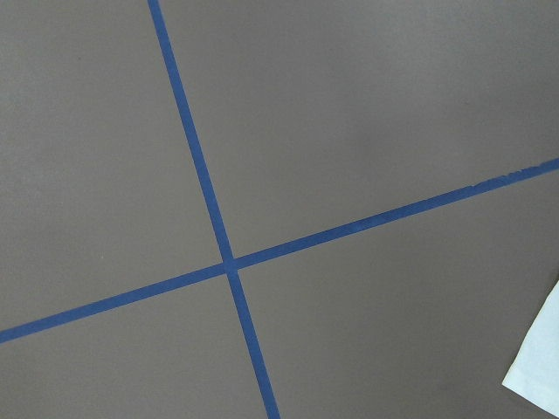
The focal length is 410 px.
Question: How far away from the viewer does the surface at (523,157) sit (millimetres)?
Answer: I'd estimate 377 mm.

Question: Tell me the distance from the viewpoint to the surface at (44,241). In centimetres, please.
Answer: 36.2 cm.

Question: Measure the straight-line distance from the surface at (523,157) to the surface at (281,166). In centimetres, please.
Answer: They're about 22.5 cm apart.

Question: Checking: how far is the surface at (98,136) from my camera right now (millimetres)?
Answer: It's 375 mm away.

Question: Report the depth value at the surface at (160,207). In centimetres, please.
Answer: The camera is 36.7 cm from the surface at (160,207).

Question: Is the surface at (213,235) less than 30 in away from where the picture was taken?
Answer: yes

